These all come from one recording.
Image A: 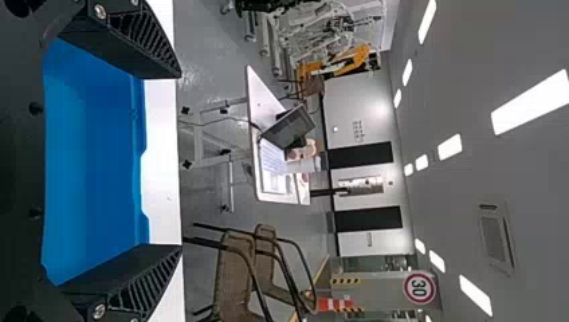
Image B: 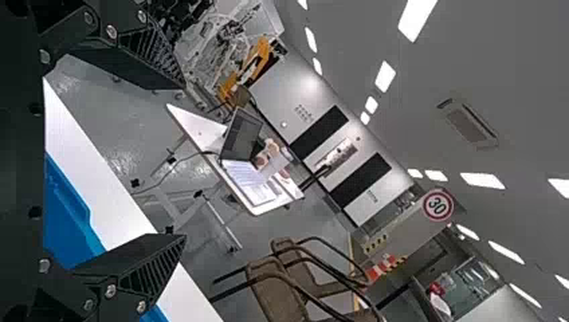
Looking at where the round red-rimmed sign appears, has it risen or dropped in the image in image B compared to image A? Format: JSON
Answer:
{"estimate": "risen"}
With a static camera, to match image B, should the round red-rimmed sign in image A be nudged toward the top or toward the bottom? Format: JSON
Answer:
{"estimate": "toward the top"}
